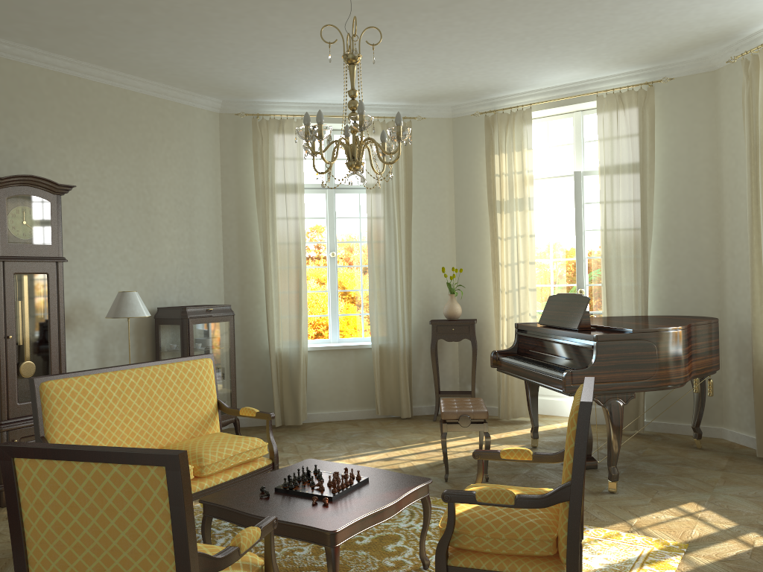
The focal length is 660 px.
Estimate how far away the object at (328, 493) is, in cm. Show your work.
Edge pixels: (274, 492), (368, 478)
True span ~ 50.6 cm
Span in the image = sqrt((368 - 274)**2 + (492 - 478)**2) = 95 px
Distance = focal length * true span / span in the image = 660 * 50.6 / 95 = 351.5 cm
